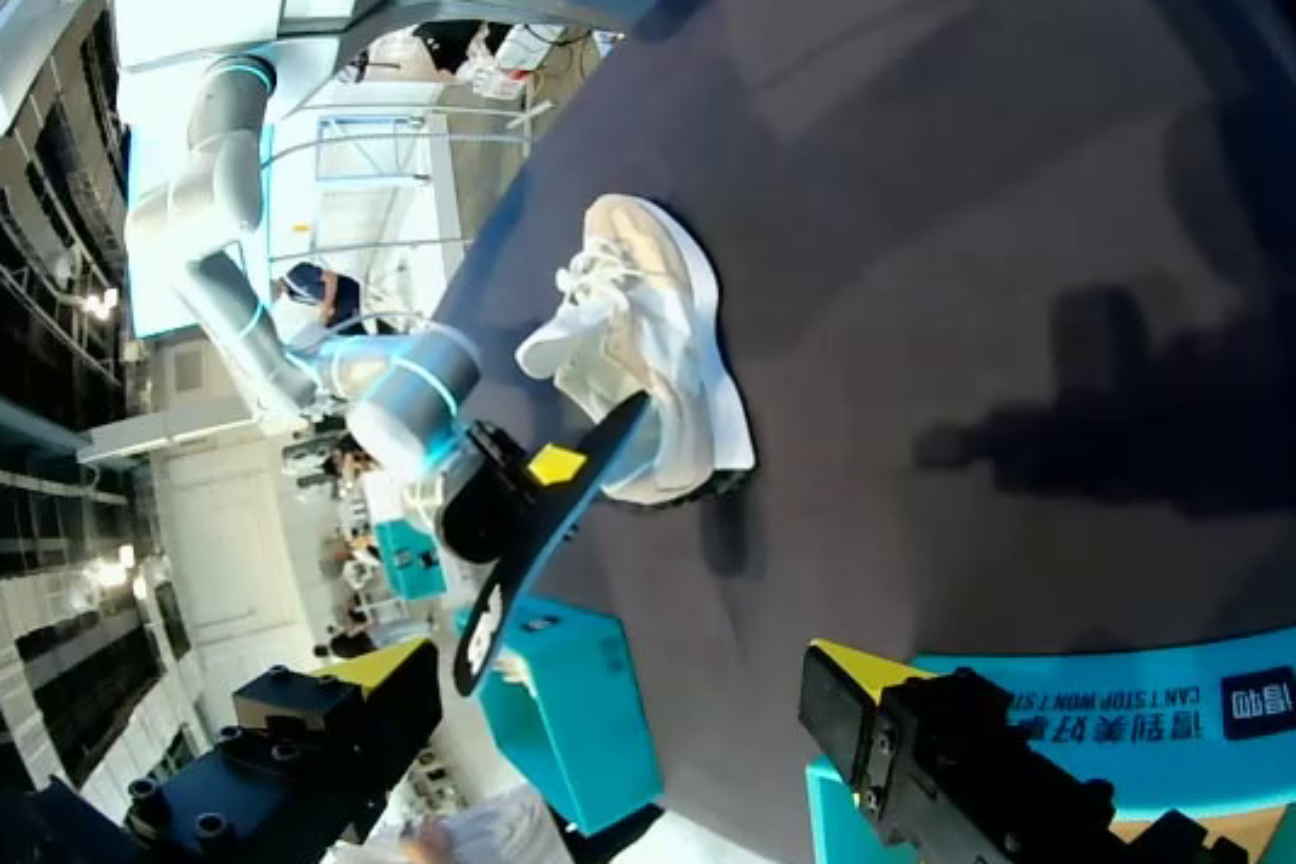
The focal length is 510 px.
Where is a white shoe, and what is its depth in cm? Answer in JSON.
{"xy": [634, 324], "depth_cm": 37.9}
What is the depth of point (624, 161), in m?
0.474
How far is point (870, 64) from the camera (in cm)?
24.6
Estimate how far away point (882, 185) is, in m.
0.274
